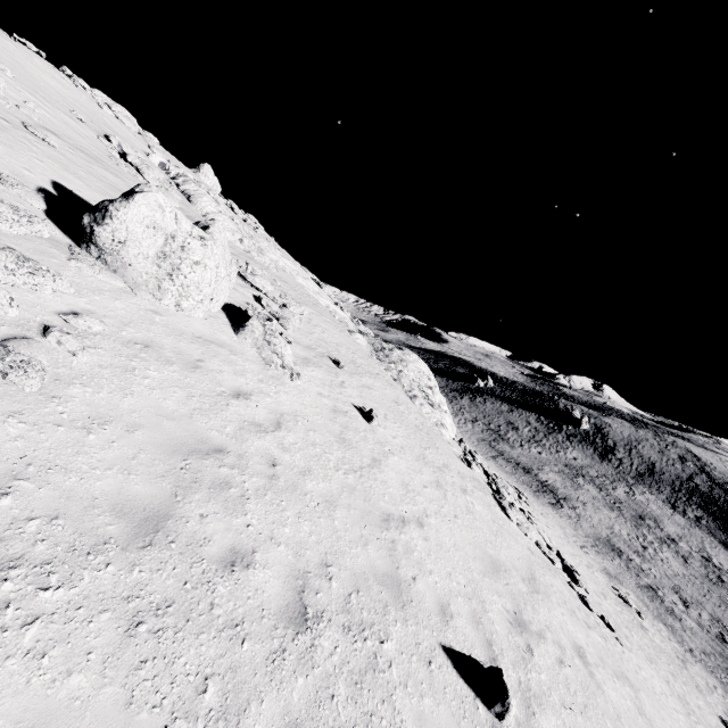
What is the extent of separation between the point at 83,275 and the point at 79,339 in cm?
241

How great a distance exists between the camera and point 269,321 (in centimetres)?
1174

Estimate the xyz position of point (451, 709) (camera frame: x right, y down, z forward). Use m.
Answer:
(1.21, 4.81, 5.07)

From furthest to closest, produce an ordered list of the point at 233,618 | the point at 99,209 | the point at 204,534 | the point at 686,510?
the point at 686,510 → the point at 99,209 → the point at 204,534 → the point at 233,618

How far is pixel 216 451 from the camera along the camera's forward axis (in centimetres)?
640

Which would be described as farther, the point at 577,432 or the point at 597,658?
the point at 577,432

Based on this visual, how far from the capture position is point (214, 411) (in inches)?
288

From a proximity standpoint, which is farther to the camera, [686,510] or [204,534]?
[686,510]

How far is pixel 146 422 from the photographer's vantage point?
588cm

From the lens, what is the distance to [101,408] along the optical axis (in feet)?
18.0

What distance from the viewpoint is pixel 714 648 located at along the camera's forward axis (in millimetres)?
25656

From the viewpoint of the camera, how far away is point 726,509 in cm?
5972

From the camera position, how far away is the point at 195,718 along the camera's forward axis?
334cm

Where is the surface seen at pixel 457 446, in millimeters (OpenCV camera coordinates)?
(5624, 4942, 21812)

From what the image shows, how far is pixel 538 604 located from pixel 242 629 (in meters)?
9.08

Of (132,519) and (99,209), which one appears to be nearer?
(132,519)

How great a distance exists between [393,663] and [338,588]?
3.94 ft

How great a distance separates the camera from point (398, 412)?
16156 millimetres

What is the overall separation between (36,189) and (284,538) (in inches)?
424

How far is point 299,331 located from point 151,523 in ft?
38.8

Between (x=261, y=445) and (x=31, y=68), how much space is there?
2312 centimetres

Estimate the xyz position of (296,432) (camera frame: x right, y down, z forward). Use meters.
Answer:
(-1.62, 1.65, 8.70)

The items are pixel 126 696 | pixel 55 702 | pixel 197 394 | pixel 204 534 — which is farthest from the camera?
pixel 197 394
